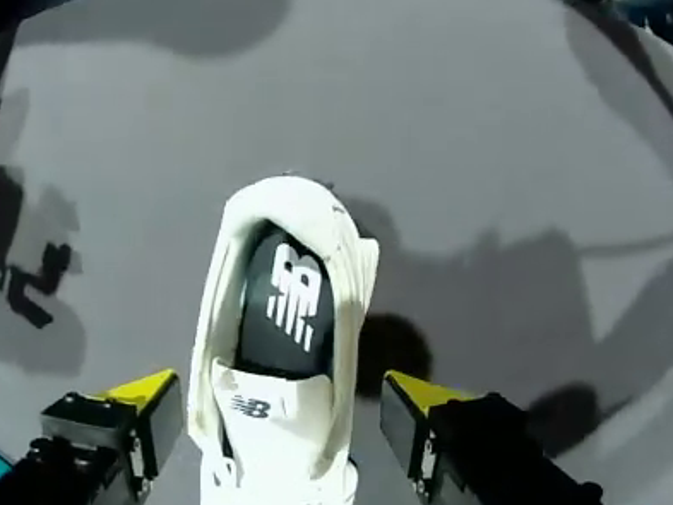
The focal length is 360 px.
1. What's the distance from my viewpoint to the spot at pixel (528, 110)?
Around 0.257 m.
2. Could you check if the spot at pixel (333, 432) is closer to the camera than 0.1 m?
no
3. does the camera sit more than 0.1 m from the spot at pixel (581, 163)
yes
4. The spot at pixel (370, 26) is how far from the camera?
That's 0.270 m.
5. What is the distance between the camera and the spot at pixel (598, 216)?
Around 0.246 m.
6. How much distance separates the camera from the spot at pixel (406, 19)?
Looks like 0.269 m.
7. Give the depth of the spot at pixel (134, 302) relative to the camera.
It's 0.255 m away.
